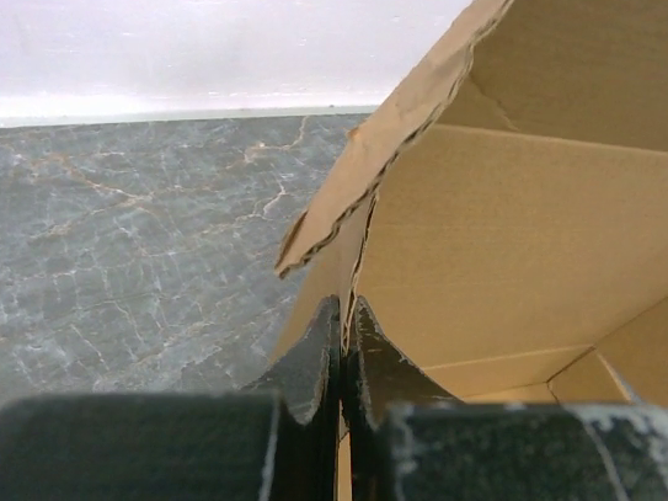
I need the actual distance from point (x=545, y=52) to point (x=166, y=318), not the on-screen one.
About 30.0 cm
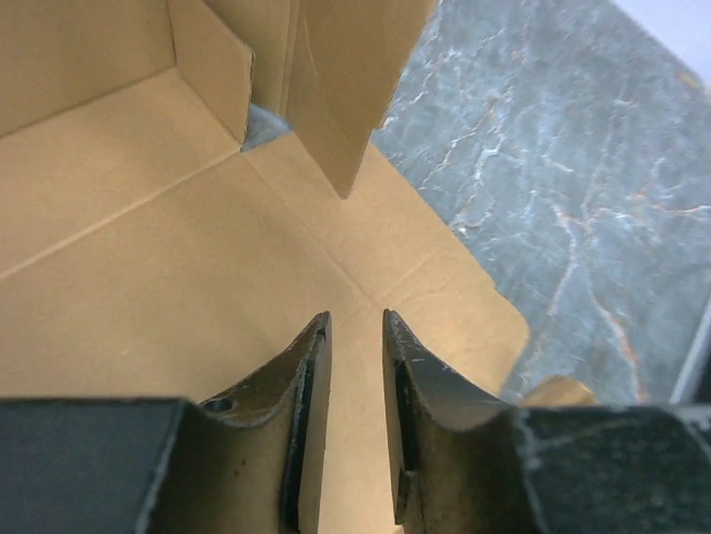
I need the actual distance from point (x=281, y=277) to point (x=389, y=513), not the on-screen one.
About 11.3 cm
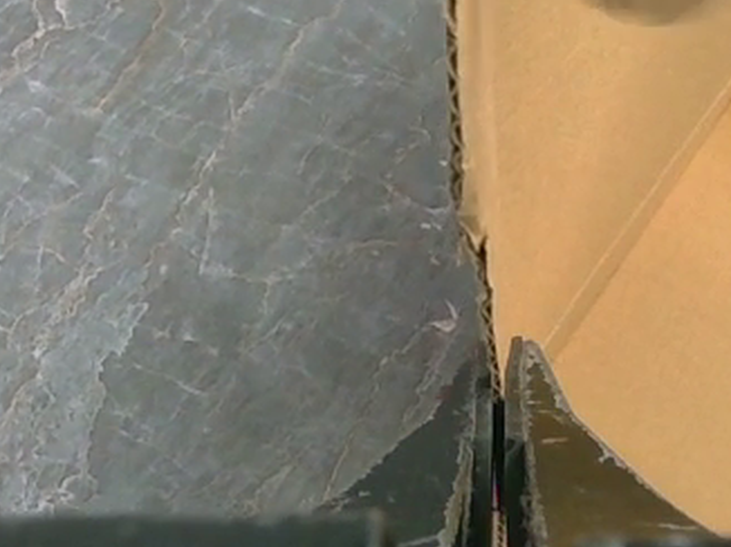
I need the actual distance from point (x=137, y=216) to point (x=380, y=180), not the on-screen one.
About 9.0 cm
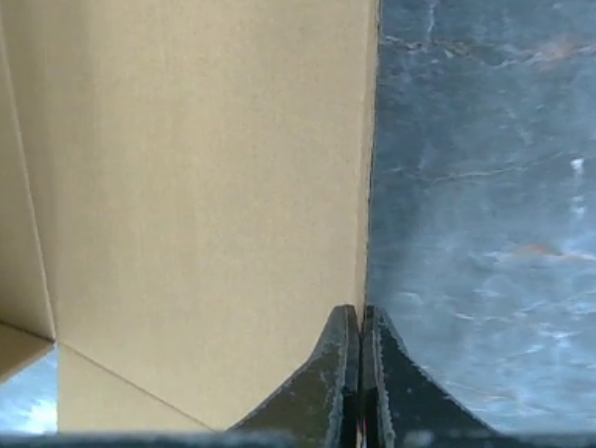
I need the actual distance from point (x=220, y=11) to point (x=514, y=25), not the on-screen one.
About 15.6 cm
